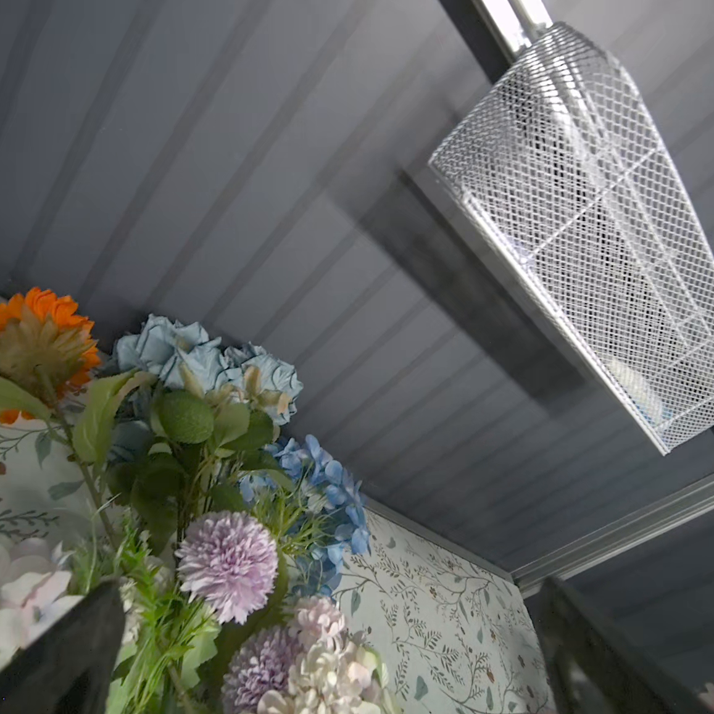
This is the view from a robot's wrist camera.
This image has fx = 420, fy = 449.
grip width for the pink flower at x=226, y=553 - 0.062 m
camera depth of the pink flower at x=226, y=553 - 0.242 m
